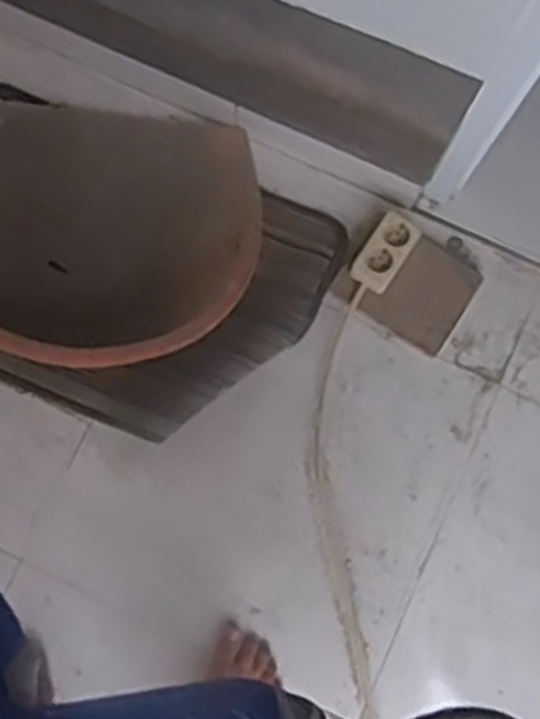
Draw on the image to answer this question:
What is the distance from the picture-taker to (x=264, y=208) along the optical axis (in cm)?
133.0

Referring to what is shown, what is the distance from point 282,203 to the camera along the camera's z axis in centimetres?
134.2

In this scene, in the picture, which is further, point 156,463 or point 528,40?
point 156,463

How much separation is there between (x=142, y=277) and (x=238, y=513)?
0.347 metres

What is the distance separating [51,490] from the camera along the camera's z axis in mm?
1313

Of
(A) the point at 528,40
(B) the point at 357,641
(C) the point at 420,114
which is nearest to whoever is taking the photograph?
(A) the point at 528,40

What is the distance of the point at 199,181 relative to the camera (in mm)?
1302

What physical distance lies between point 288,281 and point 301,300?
0.106ft

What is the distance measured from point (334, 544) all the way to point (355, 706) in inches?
7.99

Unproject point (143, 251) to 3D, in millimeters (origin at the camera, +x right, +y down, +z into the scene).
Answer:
(-176, -150, 1326)

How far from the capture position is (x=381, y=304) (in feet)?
4.342

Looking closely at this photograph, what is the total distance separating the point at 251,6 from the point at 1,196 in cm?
47.3

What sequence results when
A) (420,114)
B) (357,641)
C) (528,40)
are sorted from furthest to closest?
1. (357,641)
2. (420,114)
3. (528,40)

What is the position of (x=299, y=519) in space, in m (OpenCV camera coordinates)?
(0.039, 0.212, 1.298)

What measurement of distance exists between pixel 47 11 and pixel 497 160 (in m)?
0.722

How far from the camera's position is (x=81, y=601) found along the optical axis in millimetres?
1277

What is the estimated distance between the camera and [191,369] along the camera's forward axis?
1318mm

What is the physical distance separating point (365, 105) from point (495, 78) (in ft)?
0.626

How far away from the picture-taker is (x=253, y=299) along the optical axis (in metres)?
1.324

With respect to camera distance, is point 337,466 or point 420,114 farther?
point 337,466

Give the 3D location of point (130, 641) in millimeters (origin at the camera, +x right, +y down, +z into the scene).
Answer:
(-180, 362, 1258)

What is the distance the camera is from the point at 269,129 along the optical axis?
1.358 meters

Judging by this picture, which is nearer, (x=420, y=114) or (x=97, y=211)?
(x=420, y=114)
